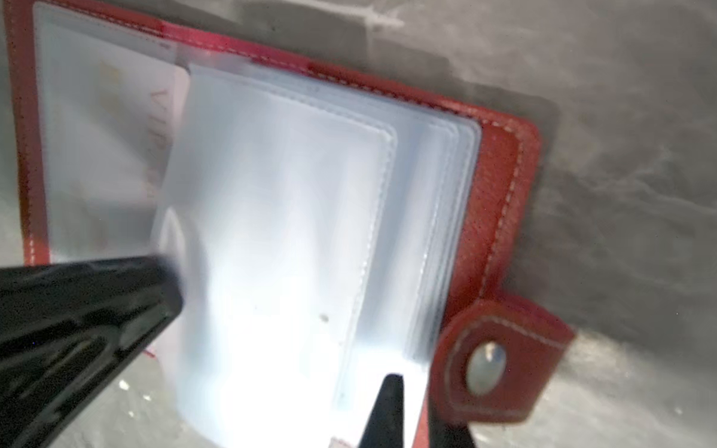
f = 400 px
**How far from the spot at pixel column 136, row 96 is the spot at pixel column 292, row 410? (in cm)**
10 cm

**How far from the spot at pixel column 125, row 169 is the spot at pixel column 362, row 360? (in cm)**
9 cm

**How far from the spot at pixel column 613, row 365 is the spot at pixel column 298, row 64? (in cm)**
11 cm

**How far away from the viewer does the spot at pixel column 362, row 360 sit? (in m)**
0.12 m

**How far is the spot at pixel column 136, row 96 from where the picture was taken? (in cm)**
12 cm

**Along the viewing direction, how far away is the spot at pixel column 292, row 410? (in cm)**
14 cm

